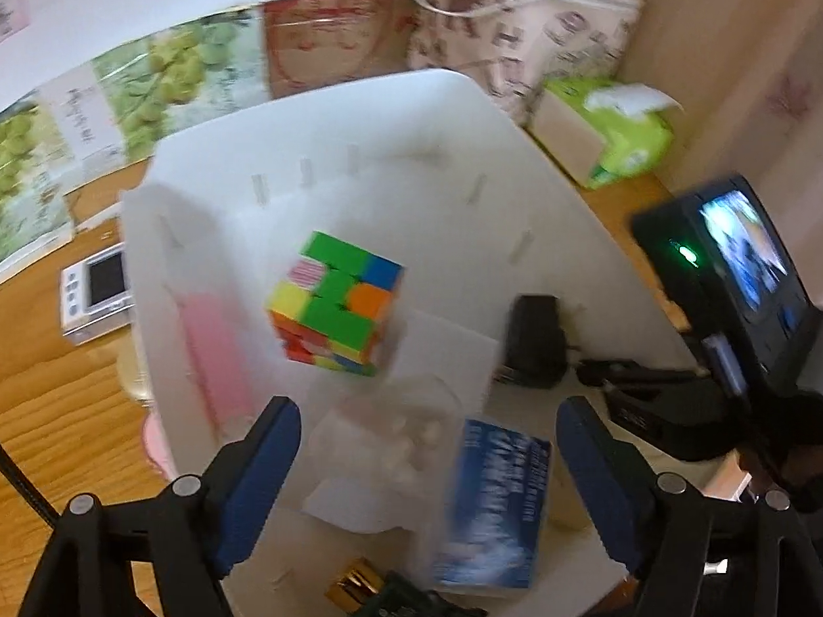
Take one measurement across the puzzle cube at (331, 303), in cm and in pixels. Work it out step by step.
True size ~ 6.1 cm
Edge pixels: (275, 287), (385, 319)
Size in pixels = sqrt((385 - 275)**2 + (319 - 287)**2) = 115 px
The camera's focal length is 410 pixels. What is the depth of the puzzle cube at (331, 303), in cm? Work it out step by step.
Distance from the camera = focal length * true size / size in pixels = 410 * 6.1 / 115 = 21.7 cm
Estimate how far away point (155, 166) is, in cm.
20.8
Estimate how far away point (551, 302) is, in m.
0.267
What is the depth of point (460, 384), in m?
0.223
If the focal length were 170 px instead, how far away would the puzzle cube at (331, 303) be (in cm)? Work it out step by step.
Distance from the camera = focal length * true size / size in pixels = 170 * 6.1 / 115 = 9.0 cm
